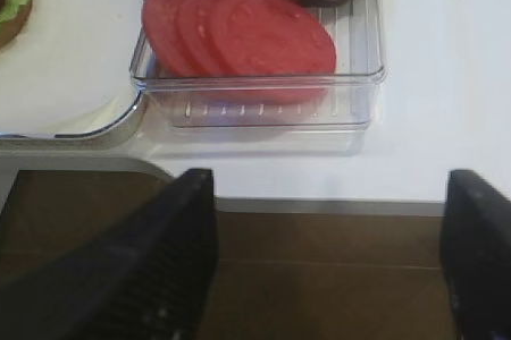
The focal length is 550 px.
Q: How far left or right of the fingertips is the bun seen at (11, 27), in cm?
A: Left 20.3 cm
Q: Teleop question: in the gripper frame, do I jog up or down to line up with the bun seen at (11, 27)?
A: Down
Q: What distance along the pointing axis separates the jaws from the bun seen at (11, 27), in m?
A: 0.247 m
